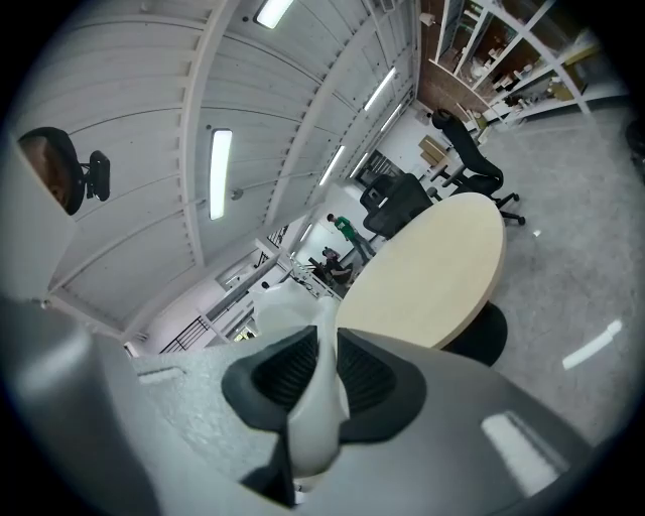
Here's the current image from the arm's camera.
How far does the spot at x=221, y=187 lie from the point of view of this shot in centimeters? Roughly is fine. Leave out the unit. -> 141
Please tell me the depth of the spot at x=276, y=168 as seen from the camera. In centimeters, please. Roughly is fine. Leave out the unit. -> 250
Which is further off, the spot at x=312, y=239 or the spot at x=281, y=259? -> spot at x=312, y=239
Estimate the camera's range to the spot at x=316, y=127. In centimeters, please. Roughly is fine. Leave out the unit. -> 240
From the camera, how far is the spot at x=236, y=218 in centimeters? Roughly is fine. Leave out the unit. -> 255
